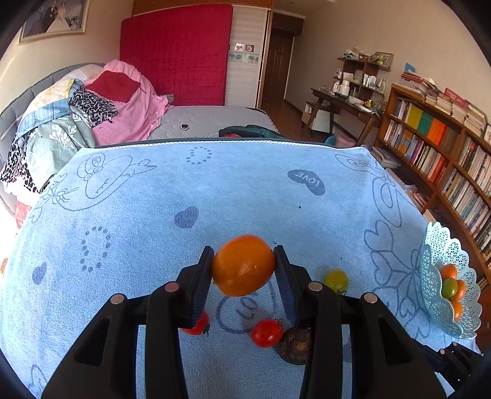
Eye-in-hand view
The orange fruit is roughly 3.9 cm across.
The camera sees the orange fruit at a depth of 10.0 cm.
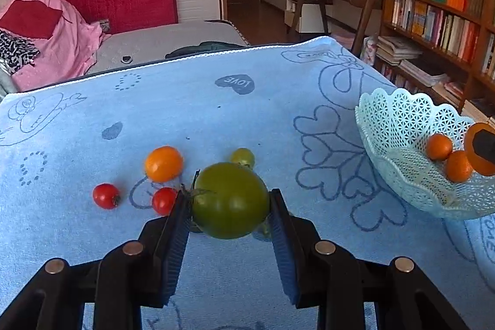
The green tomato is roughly 3.2 cm across.
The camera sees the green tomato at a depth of 10.2 cm.
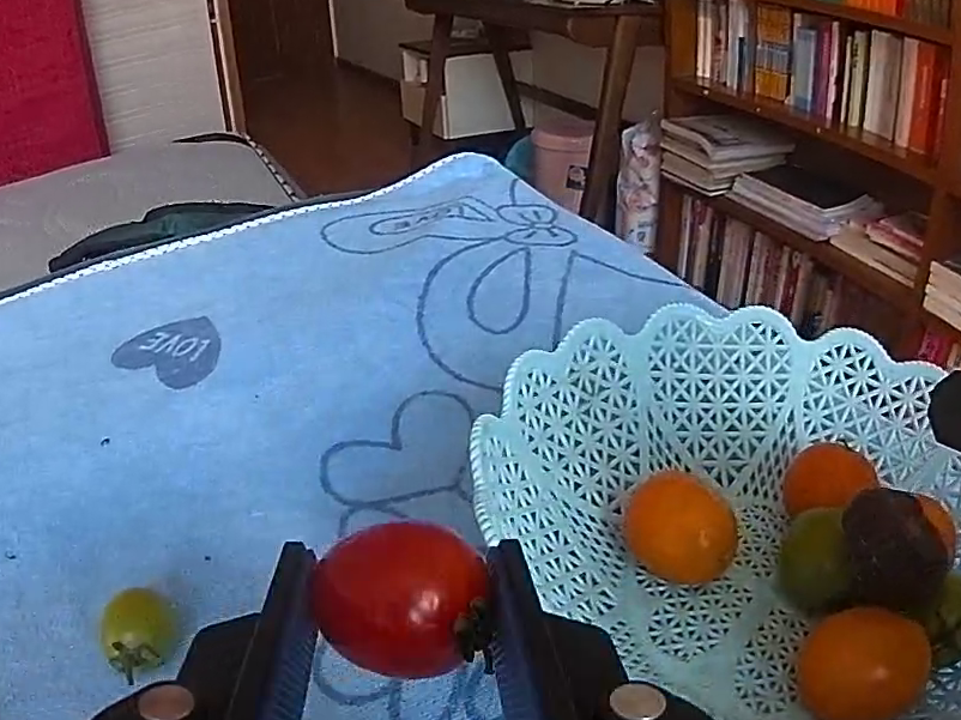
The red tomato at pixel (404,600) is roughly 2.6 cm across.
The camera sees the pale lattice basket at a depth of 28.2 cm.
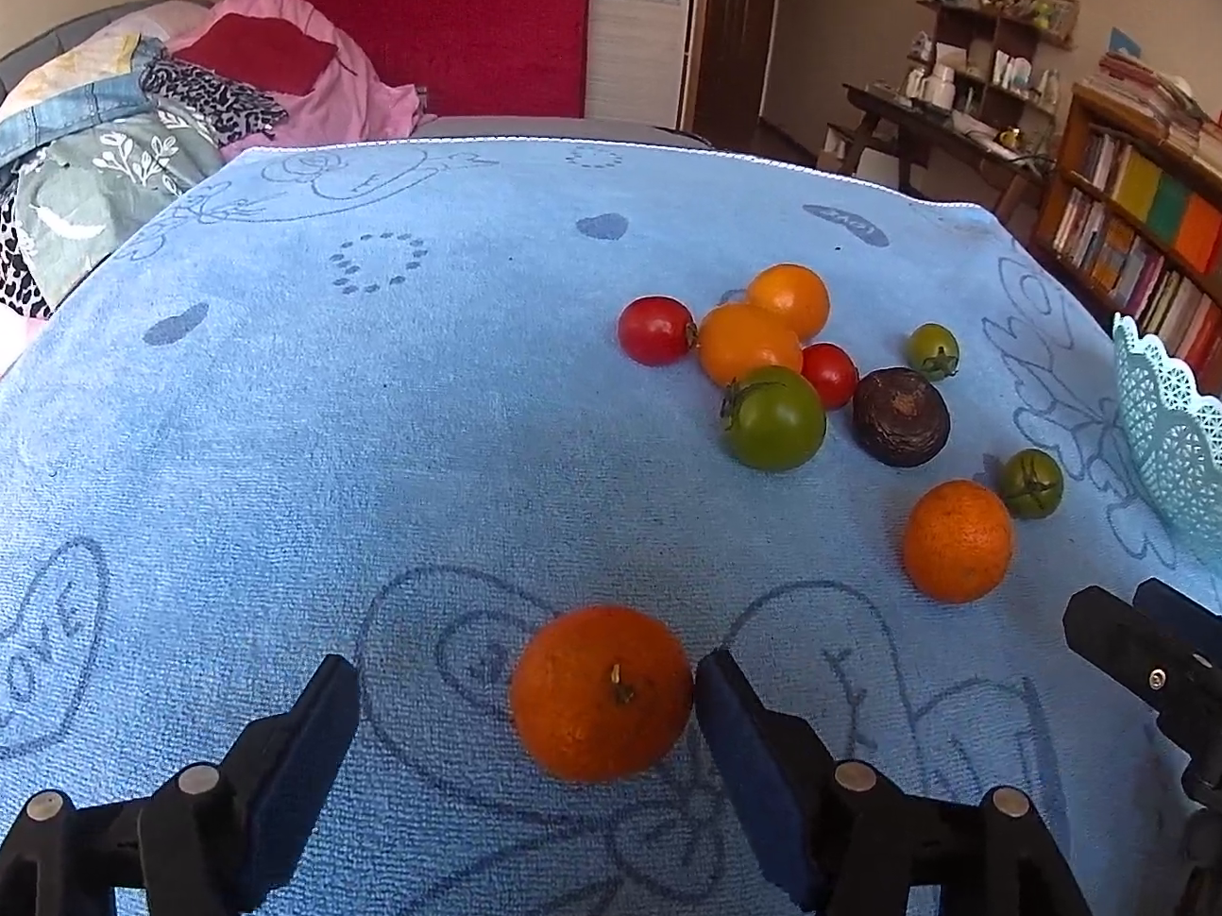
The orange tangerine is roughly 3.7 cm across.
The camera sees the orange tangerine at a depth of 10.7 cm.
